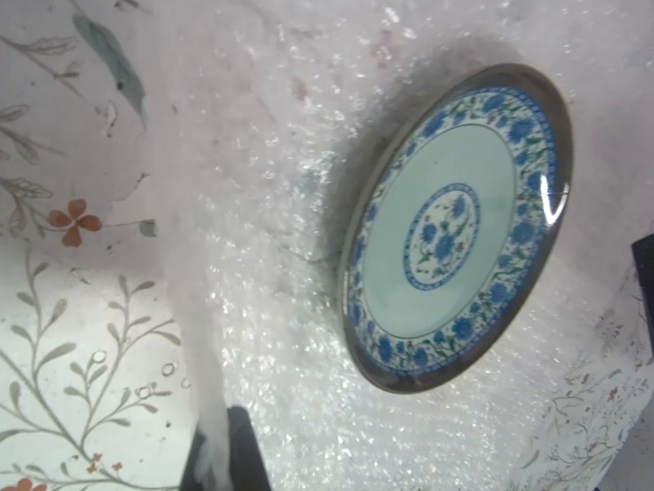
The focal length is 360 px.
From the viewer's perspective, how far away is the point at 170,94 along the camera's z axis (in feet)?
0.331

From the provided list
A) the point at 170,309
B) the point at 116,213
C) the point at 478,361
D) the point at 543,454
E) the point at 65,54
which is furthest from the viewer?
the point at 543,454

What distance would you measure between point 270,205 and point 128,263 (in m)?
0.055

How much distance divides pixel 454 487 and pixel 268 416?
225 millimetres

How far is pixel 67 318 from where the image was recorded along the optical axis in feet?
0.345

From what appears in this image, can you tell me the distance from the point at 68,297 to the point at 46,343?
0.017 m

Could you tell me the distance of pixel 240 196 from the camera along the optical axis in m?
0.126

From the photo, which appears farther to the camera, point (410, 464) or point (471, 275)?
point (410, 464)

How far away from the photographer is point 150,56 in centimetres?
9.4

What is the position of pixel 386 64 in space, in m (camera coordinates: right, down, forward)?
(0.021, -0.065, 0.143)

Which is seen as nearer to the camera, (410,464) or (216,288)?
(216,288)

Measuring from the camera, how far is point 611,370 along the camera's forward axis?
1.519ft

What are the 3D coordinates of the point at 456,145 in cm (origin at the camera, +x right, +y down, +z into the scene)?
(5.5, -4.3, 17.9)

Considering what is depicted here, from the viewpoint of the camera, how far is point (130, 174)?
0.334 ft

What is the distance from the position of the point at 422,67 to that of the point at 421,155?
34 millimetres

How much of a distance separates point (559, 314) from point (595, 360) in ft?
0.449

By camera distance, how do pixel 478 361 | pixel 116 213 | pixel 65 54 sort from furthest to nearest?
pixel 478 361 → pixel 116 213 → pixel 65 54

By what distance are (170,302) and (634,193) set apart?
0.314 metres

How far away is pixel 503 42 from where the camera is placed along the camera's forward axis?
175 mm

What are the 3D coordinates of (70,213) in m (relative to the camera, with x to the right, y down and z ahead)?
(-0.078, -0.009, 0.095)

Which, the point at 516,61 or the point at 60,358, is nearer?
the point at 60,358

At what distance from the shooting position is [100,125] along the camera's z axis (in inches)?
3.63

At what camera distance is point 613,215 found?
0.295 meters
